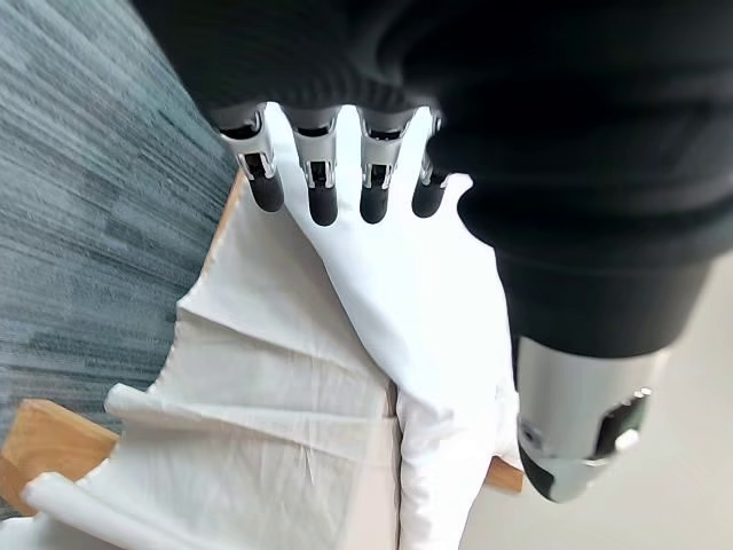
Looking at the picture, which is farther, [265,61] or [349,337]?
[349,337]

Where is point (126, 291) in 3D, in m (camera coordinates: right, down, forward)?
(-0.432, -0.007, 0.628)

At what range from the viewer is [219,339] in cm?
43.3

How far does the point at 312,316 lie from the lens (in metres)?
0.411

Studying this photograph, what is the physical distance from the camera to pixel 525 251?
61mm

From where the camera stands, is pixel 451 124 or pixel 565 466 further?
pixel 565 466

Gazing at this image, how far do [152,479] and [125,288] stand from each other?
1.212ft

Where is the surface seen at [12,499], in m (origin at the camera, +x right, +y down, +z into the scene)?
(-0.485, 0.273, 0.471)

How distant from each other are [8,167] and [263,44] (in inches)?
24.44

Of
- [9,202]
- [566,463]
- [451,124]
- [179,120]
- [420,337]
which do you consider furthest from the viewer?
[179,120]

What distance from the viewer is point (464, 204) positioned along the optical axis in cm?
6.9

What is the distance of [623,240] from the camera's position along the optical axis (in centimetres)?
5.2

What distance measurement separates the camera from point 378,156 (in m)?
0.152

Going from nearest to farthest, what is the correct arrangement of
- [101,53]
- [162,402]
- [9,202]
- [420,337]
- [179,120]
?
[420,337] < [162,402] < [9,202] < [101,53] < [179,120]

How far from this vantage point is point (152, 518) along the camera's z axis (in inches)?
14.57

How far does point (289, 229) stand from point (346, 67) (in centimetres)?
39.7

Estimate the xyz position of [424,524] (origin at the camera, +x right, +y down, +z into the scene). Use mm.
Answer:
(53, 241, 380)

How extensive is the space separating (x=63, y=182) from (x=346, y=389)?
517mm

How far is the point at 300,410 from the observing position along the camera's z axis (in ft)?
1.260

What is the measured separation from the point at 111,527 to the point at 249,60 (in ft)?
1.534

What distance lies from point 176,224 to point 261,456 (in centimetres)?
51.4

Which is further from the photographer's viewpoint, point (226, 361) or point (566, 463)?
point (226, 361)

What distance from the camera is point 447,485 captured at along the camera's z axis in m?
0.382
